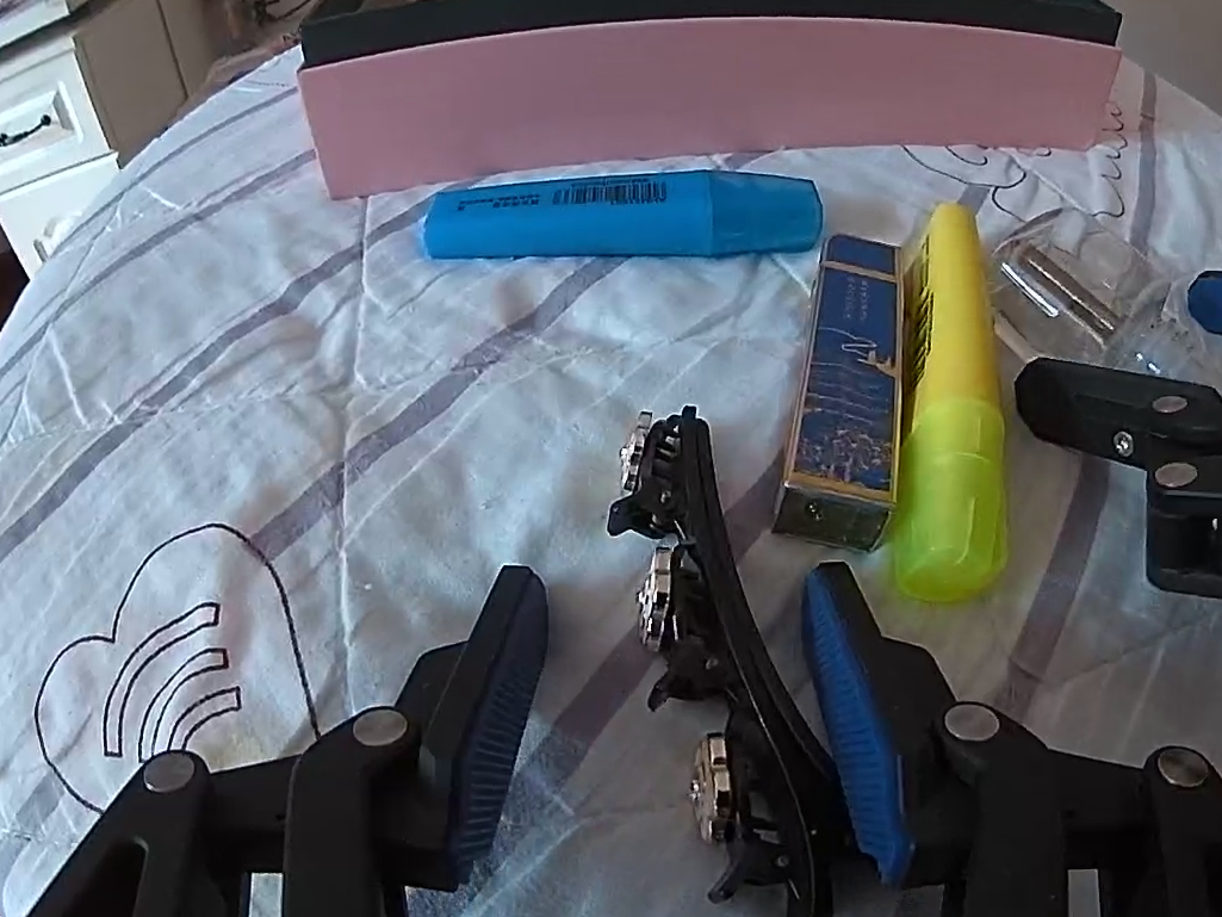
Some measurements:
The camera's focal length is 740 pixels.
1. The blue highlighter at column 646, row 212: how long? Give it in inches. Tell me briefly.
Maybe 4.0 inches.
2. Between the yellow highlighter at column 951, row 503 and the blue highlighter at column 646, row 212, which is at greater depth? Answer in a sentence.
It's the blue highlighter.
